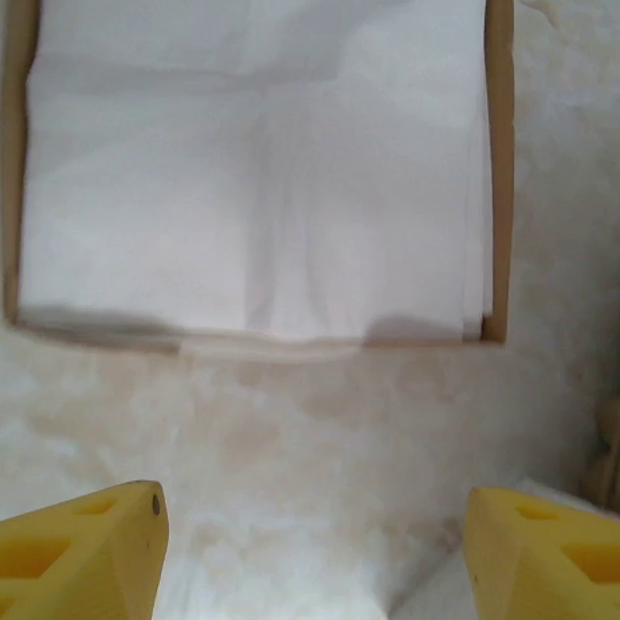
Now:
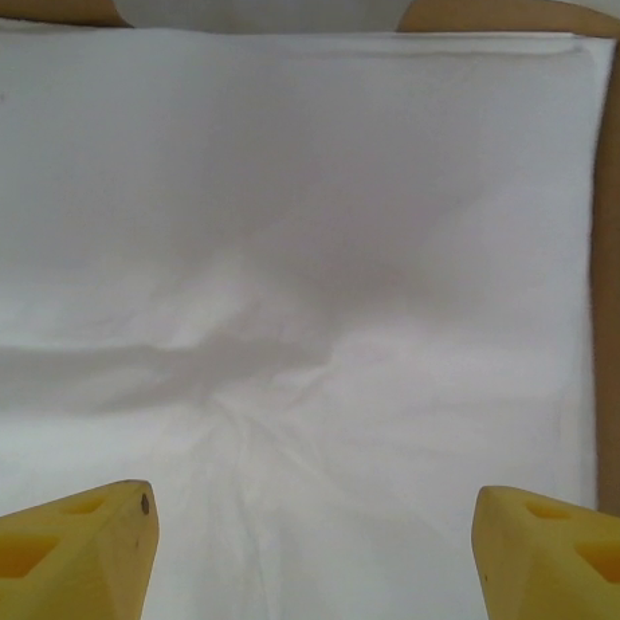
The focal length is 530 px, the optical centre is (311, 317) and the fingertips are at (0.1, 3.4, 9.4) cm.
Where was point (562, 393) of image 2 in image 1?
[470, 128]
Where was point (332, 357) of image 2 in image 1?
[337, 78]
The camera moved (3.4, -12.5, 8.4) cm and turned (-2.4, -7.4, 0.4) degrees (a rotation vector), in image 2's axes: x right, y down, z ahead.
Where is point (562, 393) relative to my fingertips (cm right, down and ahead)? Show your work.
Same point in image 1: (470, 128)
Lens distortion: small
Corrected for the turn = (470, 128) rotated by (2.4, 7.4, -0.4) degrees = (550, 91)
Shift in y = 91 - 393 = -302 px
Pixels from centre = 91 - 317 = -226 px
Depth = (focal length · move down - pixels from centre · move ahead) / shift = (530 · (-12.5) - (-226) · 8.4) / (-302) = (-6625 - (-1898.4)) / (-302) = -4726.6 / (-302) = 15.7 cm
Right of the camera = (x - centre x) · depth / focal length = (562 - 311) · 15.7 / 530 = 7.4 cm
Down from the camera = (y - centre y) · depth / focal length = (393 - 317) · 15.7 / 530 = 2.3 cm
Offset = (right, down, depth) - fingertips = (7.4, 2.3, 15.7) - (0.1, 3.4, 9.4) = (7.3, -1.1, 6.3) cm
Is that point where the fingertips would close? no
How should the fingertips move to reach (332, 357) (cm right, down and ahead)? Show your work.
Same point in image 1: (337, 78)
Lens distortion: small
Corrected for the turn = (337, 78) rotated by (2.4, 7.4, -0.4) degrees = (406, 46)
Shift in y = 46 - 357 = -311 px
Pixels from centre = 46 - 317 = -271 px
Depth = (focal length · move down - pixels from centre · move ahead) / shift = (530 · (-12.5) - (-271) · 8.4) / (-311) = (-6625 - (-2276.4)) / (-311) = -4348.6 / (-311) = 14.0 cm
Right of the camera = (x - centre x) · depth / focal length = (332 - 311) · 14.0 / 530 = 0.6 cm
Down from the camera = (y - centre y) · depth / focal length = (357 - 317) · 14.0 / 530 = 1.1 cm
Offset = (right, down, depth) - fingertips = (0.6, 1.1, 14.0) - (0.1, 3.4, 9.4) = (0.5, -2.3, 4.6) cm
Is that point where the fingertips would close? no
